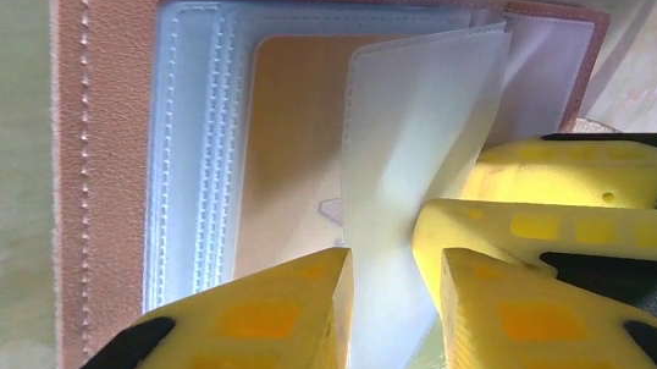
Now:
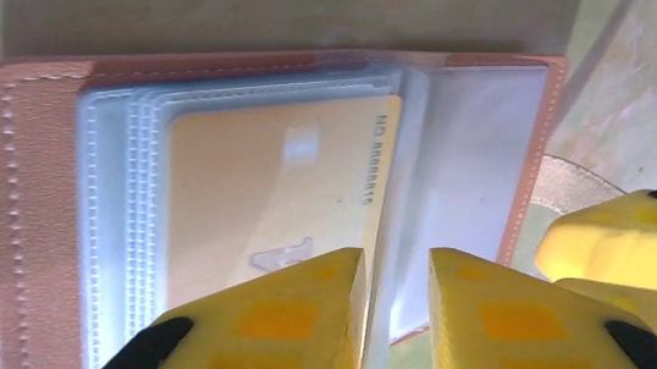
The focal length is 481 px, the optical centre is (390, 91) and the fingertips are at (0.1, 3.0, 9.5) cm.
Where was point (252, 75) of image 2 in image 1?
[331, 2]
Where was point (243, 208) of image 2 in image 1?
[316, 148]
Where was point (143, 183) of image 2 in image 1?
[223, 113]
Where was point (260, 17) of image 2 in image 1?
out of view
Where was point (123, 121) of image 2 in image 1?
[208, 39]
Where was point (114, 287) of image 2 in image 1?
[184, 230]
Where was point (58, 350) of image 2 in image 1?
[118, 296]
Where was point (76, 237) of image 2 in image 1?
[145, 171]
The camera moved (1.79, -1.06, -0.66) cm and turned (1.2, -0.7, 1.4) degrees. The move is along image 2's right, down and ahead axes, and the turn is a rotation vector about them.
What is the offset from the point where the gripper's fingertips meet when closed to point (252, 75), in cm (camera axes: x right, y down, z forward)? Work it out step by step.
In image 1: (331, 2)
Lens distortion: small
Without the rotation = (331, 2) rotated by (-1.2, 0.7, -1.4) degrees = (335, 14)
Parallax in x = 335 - 252 = 83 px
Pixels from centre = 335 - 390 = -55 px
Depth = (focal length * move right - pixels from centre * move ahead) / parallax = (481 * 1.79 - (-55) * (-0.66)) / 83 = (860.99 - 36.3) / 83 = 824.69 / 83 = 9.9 cm
Right of the camera = (x - centre x) * depth / focal length = (252 - 390) * 9.9 / 481 = -2.8 cm
Down from the camera = (y - centre y) * depth / focal length = (75 - 91) * 9.9 / 481 = -0.3 cm
Offset = (right, down, depth) - fingertips = (-2.8, -0.3, 9.9) - (0.1, 3.0, 9.5) = (-2.9, -3.3, 0.4) cm
If I closed now, would that point be between the fingertips? no
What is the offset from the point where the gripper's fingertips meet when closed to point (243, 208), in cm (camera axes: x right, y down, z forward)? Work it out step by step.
In image 1: (316, 148)
Lens distortion: small
Without the rotation = (316, 148) rotated by (-1.2, 0.7, -1.4) degrees = (323, 160)
Parallax in x = 323 - 243 = 80 px
Pixels from centre = 323 - 390 = -67 px
Depth = (focal length * move right - pixels from centre * move ahead) / parallax = (481 * 1.79 - (-67) * (-0.66)) / 80 = (860.99 - 44.22) / 80 = 816.77 / 80 = 10.2 cm
Right of the camera = (x - centre x) * depth / focal length = (243 - 390) * 10.2 / 481 = -3.1 cm
Down from the camera = (y - centre y) * depth / focal length = (208 - 91) * 10.2 / 481 = 2.5 cm
Offset = (right, down, depth) - fingertips = (-3.1, 2.5, 10.2) - (0.1, 3.0, 9.5) = (-3.2, -0.5, 0.7) cm
If I closed now, would that point be between the fingertips? maybe
